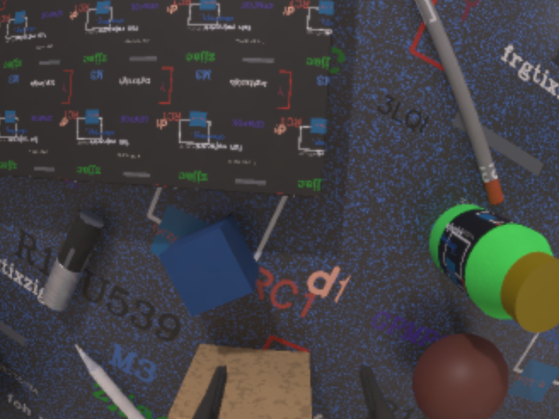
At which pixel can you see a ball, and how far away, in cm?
[461,380], 17.8 cm

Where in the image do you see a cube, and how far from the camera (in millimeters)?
[212, 266], 187 millimeters

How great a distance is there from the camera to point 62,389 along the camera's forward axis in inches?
9.79

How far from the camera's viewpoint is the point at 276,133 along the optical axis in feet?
0.593

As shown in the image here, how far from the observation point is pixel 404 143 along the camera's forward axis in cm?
20.6

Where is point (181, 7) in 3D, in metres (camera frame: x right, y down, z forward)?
(-0.048, -0.095, 0.172)

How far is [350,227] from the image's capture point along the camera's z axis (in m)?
0.216

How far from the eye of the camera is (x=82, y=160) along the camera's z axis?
0.188 meters

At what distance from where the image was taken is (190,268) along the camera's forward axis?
0.188m

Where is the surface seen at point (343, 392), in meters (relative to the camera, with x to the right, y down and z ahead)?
(0.039, 0.117, 0.236)

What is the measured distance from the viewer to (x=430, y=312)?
22.3 centimetres

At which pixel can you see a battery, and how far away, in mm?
[72, 259], 209 mm

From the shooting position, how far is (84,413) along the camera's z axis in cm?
25.2

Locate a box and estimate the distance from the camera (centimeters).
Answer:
(251, 411), 17.3 centimeters

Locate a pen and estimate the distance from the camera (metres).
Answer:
[457,87], 0.191 metres

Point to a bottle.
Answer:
(503, 268)
